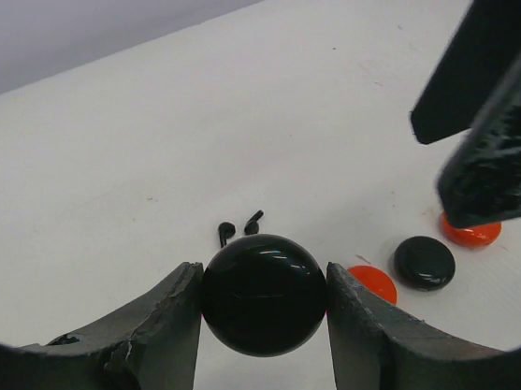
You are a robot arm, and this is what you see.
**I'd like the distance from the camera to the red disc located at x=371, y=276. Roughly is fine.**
about 29 centimeters

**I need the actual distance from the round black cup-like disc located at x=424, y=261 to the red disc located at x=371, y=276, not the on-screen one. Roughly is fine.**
about 5 centimeters

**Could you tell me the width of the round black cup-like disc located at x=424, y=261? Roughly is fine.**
about 5 centimeters

